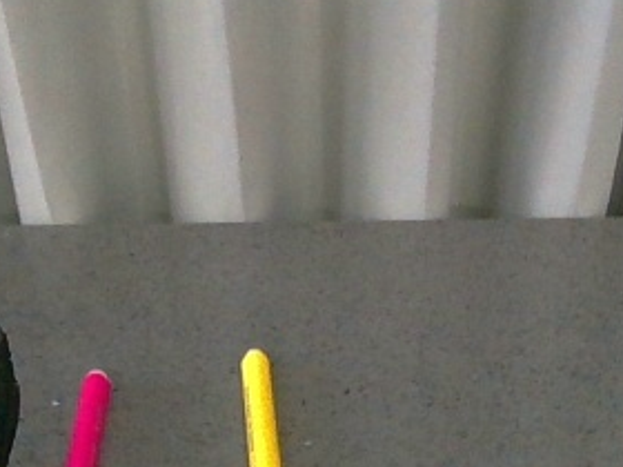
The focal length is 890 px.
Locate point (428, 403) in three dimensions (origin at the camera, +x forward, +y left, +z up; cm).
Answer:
(50.4, -6.5, -9.4)

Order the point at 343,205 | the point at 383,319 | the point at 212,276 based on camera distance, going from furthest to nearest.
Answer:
the point at 343,205 > the point at 212,276 > the point at 383,319

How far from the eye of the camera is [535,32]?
2.040ft

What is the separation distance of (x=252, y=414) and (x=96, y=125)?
28.3 cm

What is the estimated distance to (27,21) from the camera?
57.1 centimetres

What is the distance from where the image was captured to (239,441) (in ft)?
1.580

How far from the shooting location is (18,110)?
23.77 inches

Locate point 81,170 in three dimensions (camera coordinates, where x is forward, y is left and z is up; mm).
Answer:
(667, 175, 49)

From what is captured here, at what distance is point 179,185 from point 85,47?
12.7 cm

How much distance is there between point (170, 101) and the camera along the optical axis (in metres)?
0.638

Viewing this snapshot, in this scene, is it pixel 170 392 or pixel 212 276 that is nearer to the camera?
pixel 170 392

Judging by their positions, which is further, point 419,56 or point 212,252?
point 212,252

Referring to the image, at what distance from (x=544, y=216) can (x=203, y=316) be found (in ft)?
0.897

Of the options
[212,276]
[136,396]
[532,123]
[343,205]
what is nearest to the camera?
[136,396]

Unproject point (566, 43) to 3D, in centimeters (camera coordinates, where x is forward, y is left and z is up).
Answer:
(59.9, -17.4, 13.0)

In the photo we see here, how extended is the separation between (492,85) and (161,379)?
32.9 cm

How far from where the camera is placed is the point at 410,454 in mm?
473

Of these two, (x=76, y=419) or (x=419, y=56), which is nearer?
(x=76, y=419)

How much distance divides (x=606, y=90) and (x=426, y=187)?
14.4 centimetres

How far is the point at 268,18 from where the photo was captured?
0.605 meters

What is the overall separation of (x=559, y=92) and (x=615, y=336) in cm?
17.6

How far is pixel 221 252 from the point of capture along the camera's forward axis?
2.079 ft

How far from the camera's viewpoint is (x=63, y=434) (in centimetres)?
48.7
